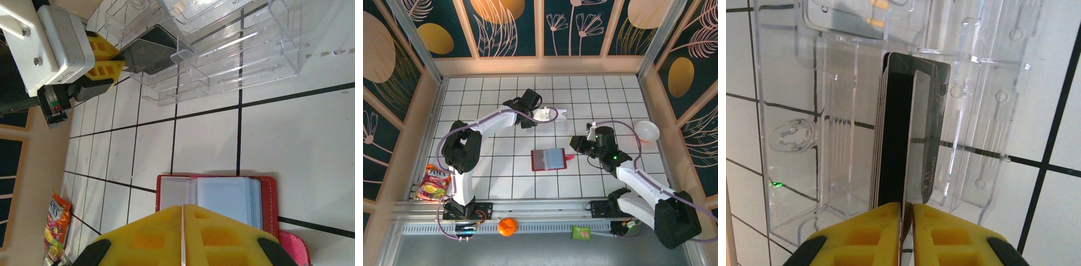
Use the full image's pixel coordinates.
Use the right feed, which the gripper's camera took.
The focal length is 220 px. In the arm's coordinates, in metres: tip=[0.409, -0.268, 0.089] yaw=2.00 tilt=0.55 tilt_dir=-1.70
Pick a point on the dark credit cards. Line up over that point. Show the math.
Dark credit cards: pixel (901, 138)
Where the gripper would land: (954, 163)
Error right in the image ≈ 0.000 m
Error up in the image ≈ 0.033 m
Image right, in the arm's axes = (cos(yaw), sin(yaw)) = (cos(2.00), sin(2.00)) = (-0.416, 0.909)
Image up, in the arm's axes = (-sin(yaw), cos(yaw)) = (-0.909, -0.416)
Move = error right * image right + error up * image up = 0.000 * (-0.416, 0.909) + 0.033 * (-0.909, -0.416) = (-0.030, -0.014) m
New position = tip + move = (0.409, -0.268) + (-0.030, -0.014) = (0.379, -0.282) m
Distance to move = sqrt((-0.030)^2 + (-0.014)^2) = 0.033 m
Lined up before moving (within 0.02 m)? 0.033 >= 0.02, so no
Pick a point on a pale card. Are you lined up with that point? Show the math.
Pale card: pixel (859, 14)
Where the gripper would land: (954, 163)
Error right in the image ≈ -0.079 m
Error up in the image ≈ 0.114 m
Image right, in the arm's axes = (cos(yaw), sin(yaw)) = (cos(2.00), sin(2.00)) = (-0.416, 0.909)
Image up, in the arm's axes = (-sin(yaw), cos(yaw)) = (-0.909, -0.416)
Move = error right * image right + error up * image up = -0.079 * (-0.416, 0.909) + 0.114 * (-0.909, -0.416) = (-0.071, -0.119) m
New position = tip + move = (0.409, -0.268) + (-0.071, -0.119) = (0.338, -0.387) m
Distance to move = sqrt((-0.071)^2 + (-0.119)^2) = 0.139 m
Lined up (within 0.02 m)? 0.139 >= 0.02, so no
